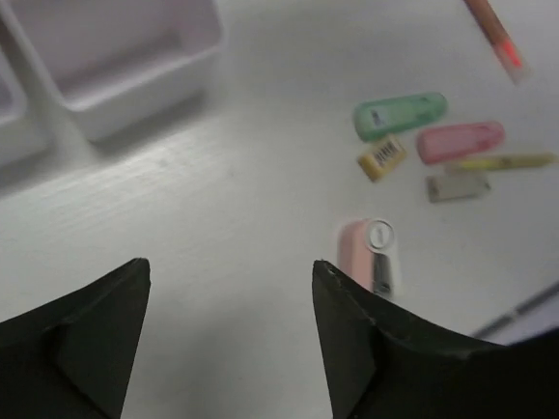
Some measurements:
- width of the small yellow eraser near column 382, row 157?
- 0.023 m
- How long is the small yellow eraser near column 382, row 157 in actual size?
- 0.035 m
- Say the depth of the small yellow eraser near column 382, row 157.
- 0.292 m
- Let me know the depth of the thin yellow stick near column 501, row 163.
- 0.327 m
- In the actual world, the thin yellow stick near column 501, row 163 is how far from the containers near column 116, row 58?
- 0.324 m
